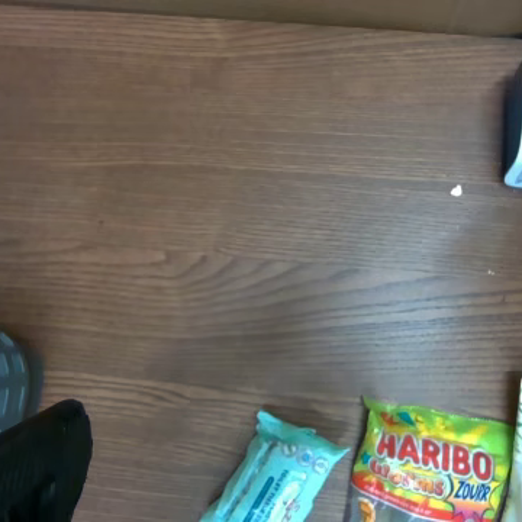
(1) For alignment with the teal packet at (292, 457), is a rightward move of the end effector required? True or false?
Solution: false
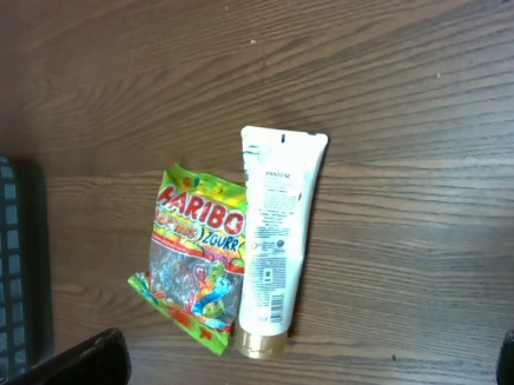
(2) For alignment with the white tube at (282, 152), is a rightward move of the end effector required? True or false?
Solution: false
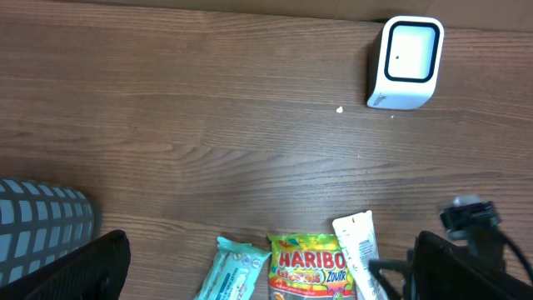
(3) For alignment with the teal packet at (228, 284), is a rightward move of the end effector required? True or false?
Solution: false
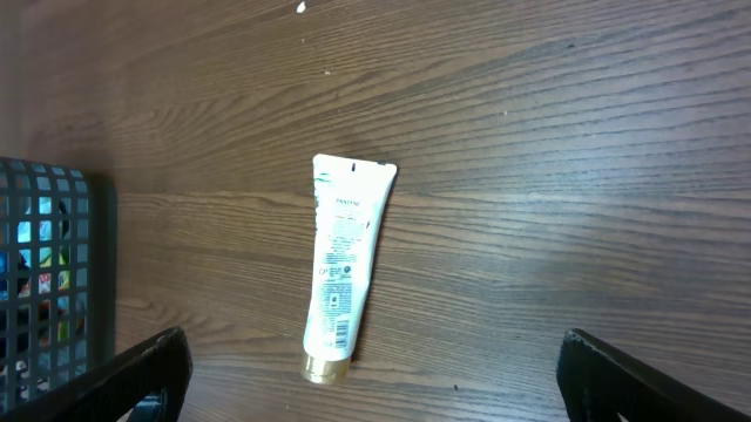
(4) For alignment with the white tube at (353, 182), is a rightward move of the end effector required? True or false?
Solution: false
